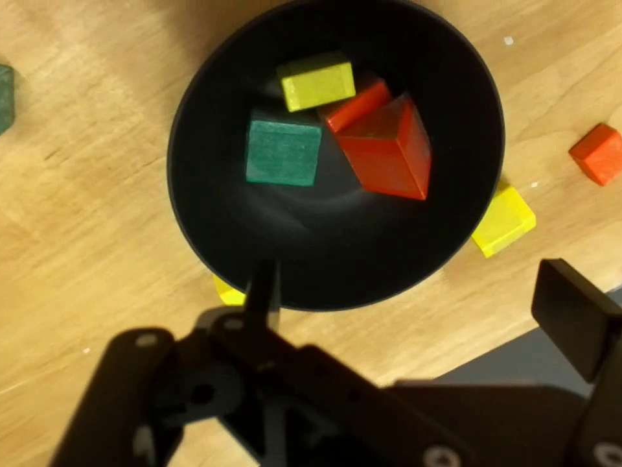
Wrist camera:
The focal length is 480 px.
Q1. To push the big red block near (x=387, y=159) away from the green block near (x=284, y=155), should I put my hand on the right or left side of the big red block near (x=387, y=159), as seen from the camera?
A1. Left.

Q2. If the arm picks up the green block near (x=284, y=155) and sets it down on the big red block near (x=387, y=159), is its sideways motion in the image rightward?
A2. Yes.

